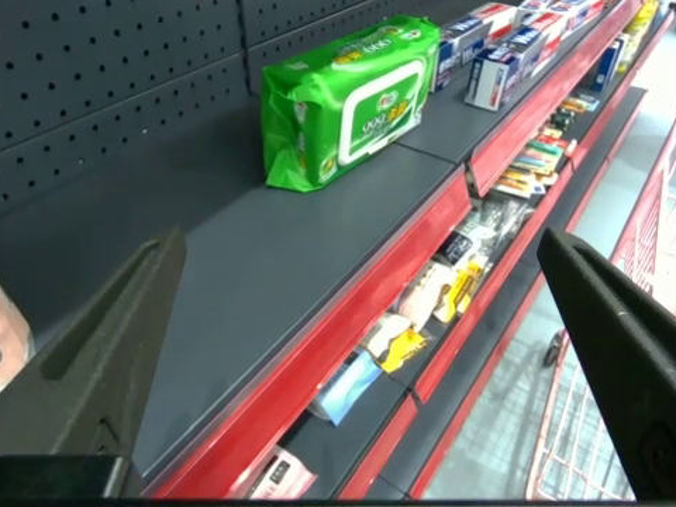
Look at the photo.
Q1. The grey shelf deck at (245, 268) and the spot at pixel (503, 155): which of them is farther from the lens? Tell me briefly.
A1. The spot at pixel (503, 155).

Q2. The spot at pixel (334, 455) and the spot at pixel (35, 296): which of them is farther from the lens? Tell me briefly.
A2. The spot at pixel (334, 455).

Q3. The green wipes pack at (345, 97) and the spot at pixel (520, 476): which of them is farther from the lens? Tell me briefly.
A3. The spot at pixel (520, 476).

